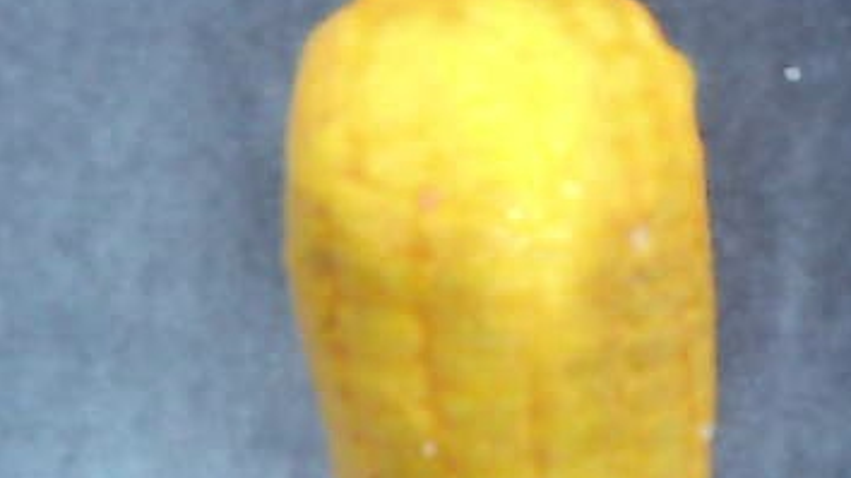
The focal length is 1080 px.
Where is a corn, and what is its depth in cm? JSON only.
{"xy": [498, 222], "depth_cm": 10.1}
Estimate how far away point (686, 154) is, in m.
0.110
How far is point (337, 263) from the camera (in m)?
0.106
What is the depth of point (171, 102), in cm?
13.4
